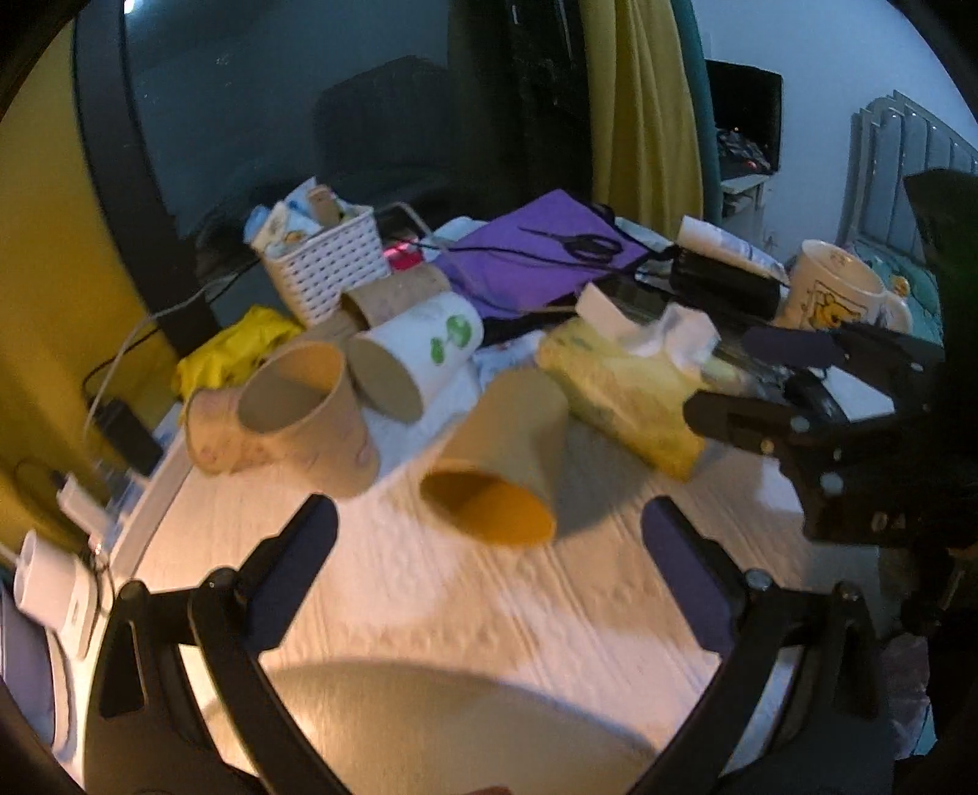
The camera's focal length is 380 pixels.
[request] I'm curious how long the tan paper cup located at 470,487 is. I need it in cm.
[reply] Around 9.2 centimeters, longest side.
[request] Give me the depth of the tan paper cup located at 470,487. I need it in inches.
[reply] Maybe 7.8 inches.
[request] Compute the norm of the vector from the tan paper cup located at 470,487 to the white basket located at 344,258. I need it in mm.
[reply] Roughly 225 millimeters.
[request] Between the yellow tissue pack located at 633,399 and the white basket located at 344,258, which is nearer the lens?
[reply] the yellow tissue pack
